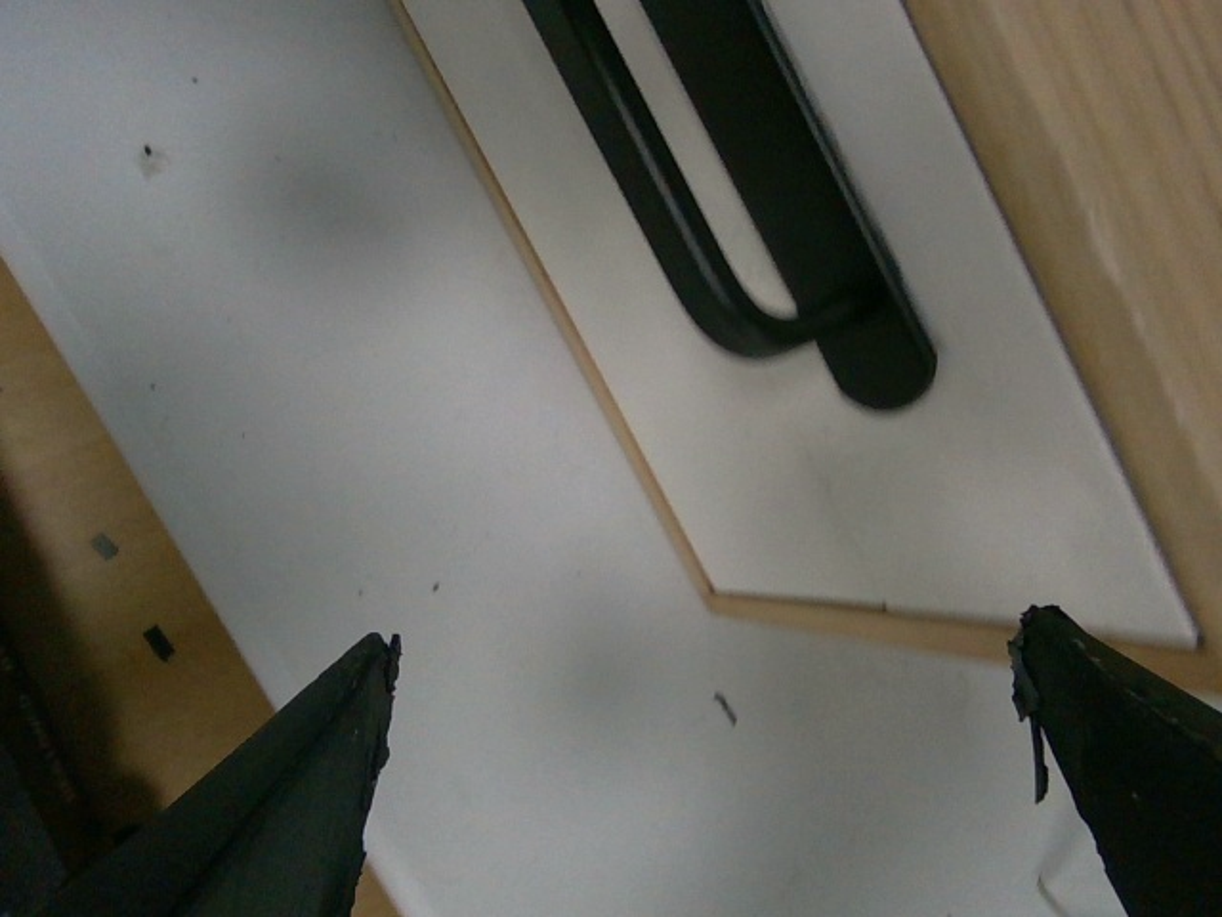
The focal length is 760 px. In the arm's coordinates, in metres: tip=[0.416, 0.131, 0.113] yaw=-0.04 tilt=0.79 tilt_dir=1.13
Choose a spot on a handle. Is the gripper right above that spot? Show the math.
Handle: pixel (821, 237)
Spot straight below the gripper: (431, 615)
Error right in the image ≈ 0.048 m
Error up in the image ≈ 0.079 m
Image right, in the arm's axes = (cos(yaw), sin(yaw)) = (cos(-0.04), sin(-0.04)) = (0.999, -0.040)
Image up, in the arm's axes = (-sin(yaw), cos(yaw)) = (0.040, 0.999)
Move = error right × image right + error up × image up = 0.048 × (0.999, -0.040) + 0.079 × (0.040, 0.999) = (0.051, 0.077) m
Goal = tip + move = (0.416, 0.131) + (0.051, 0.077) = (0.467, 0.208) m
Distance to move = √(0.051² + 0.077²) = 0.092 m
Lined up (within 0.02 m)? 0.092 ≥ 0.02, so no
